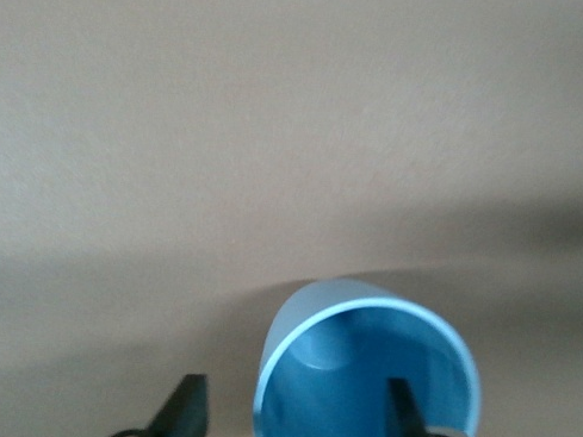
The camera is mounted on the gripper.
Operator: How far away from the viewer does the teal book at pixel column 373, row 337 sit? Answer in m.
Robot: I can't answer that: there isn't a teal book in the photo.
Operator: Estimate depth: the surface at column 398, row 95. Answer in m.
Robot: The surface at column 398, row 95 appears at a camera distance of 0.247 m.
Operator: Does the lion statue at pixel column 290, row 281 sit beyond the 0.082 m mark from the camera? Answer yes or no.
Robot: I can't spot any lion statue.
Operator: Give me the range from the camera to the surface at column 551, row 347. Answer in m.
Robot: The depth at the surface at column 551, row 347 is 0.256 m.
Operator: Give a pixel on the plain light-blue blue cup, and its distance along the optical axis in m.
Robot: column 367, row 409, 0.203 m
